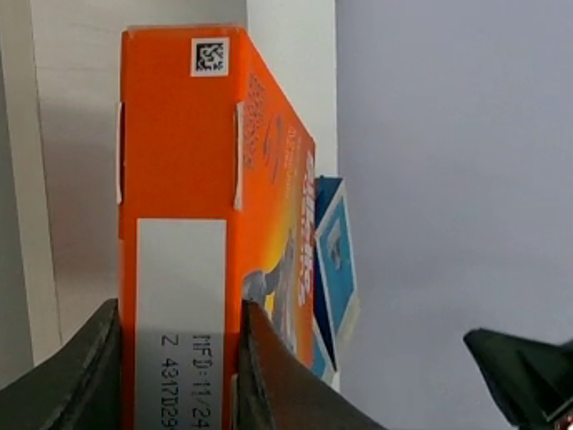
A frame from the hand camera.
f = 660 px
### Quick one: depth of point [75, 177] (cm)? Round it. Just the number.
25

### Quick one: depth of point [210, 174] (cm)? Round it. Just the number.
12

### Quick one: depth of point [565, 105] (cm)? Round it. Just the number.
80

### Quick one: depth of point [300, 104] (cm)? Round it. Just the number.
70

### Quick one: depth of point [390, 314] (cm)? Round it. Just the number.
91

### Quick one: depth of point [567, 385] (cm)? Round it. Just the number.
51

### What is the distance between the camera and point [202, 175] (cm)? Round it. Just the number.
12

